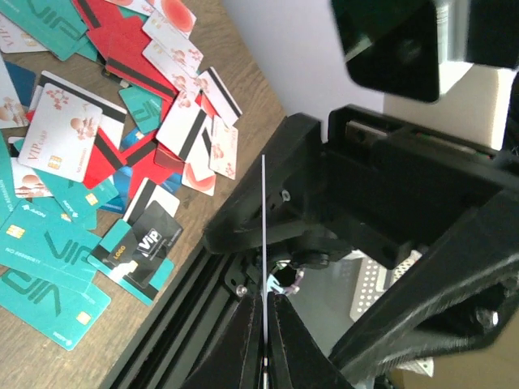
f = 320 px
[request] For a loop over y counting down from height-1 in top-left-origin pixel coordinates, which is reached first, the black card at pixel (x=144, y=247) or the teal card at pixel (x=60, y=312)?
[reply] the teal card
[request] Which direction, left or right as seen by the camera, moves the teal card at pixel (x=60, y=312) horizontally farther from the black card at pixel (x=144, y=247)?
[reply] left
